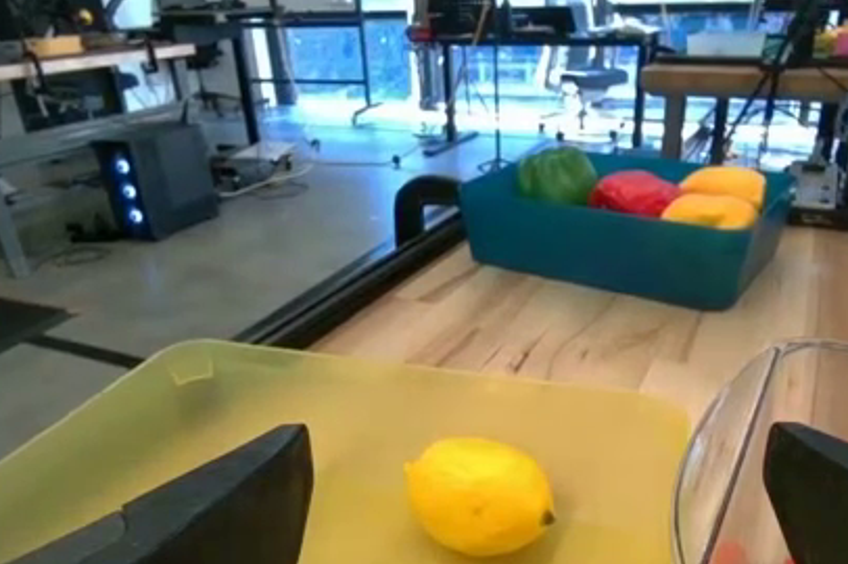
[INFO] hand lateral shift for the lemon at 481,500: left: 1cm
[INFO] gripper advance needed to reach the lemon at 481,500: 14cm
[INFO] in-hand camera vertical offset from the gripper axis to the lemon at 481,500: down: 10cm
